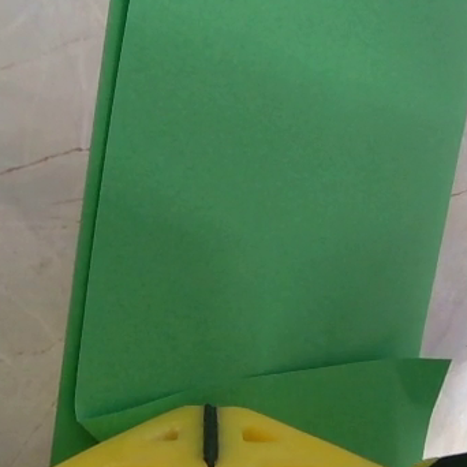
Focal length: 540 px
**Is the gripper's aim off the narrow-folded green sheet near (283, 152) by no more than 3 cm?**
no

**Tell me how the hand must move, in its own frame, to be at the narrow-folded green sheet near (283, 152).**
right by 1.3 cm, up by 4.3 cm, forward by 2.5 cm

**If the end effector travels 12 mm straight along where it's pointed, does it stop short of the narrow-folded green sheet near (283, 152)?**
yes

